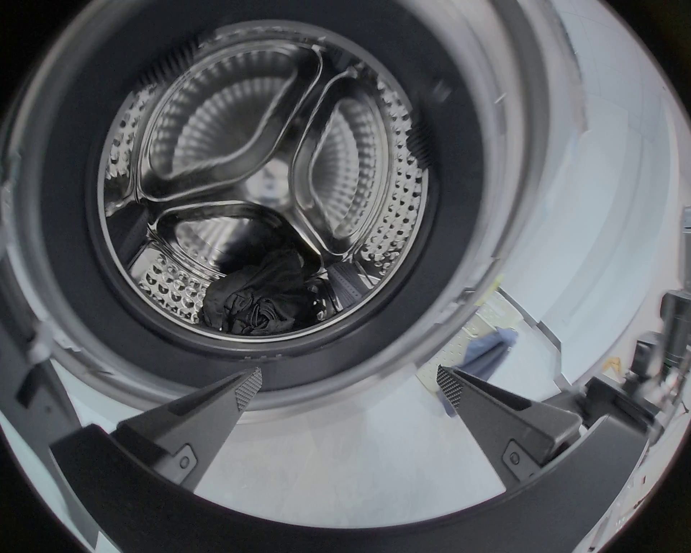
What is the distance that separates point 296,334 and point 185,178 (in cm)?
32.4

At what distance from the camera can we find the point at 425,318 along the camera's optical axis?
18.3 cm

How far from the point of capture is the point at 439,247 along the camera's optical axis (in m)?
0.159

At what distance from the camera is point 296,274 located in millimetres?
400

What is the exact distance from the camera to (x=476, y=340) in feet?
1.379

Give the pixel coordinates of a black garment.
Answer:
(260, 299)

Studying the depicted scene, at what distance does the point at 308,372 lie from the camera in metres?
0.203

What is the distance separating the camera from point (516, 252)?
0.588 ft

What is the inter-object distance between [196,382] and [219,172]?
0.308 m

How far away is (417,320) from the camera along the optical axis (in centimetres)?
18.6

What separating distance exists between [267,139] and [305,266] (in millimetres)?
279

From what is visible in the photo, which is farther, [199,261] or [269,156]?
[199,261]

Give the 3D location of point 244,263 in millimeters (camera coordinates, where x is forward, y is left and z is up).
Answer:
(383, 220, 29)

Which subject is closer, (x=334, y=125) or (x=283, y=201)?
(x=334, y=125)

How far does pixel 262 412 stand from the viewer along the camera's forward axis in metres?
0.195

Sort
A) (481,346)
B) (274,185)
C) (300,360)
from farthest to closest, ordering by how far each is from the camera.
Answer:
(481,346) → (274,185) → (300,360)

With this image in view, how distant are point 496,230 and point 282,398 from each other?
0.284m

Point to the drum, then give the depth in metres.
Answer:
(216,123), 0.204 metres

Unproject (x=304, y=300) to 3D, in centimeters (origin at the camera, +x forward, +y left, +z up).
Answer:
(35.3, 7.7, -4.6)
